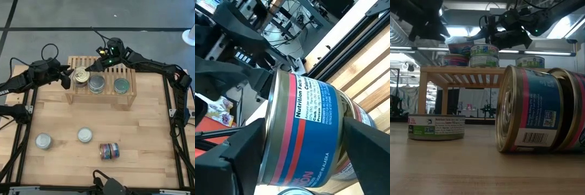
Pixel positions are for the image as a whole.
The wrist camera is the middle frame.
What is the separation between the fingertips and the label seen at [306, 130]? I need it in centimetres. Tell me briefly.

1.2 centimeters away.

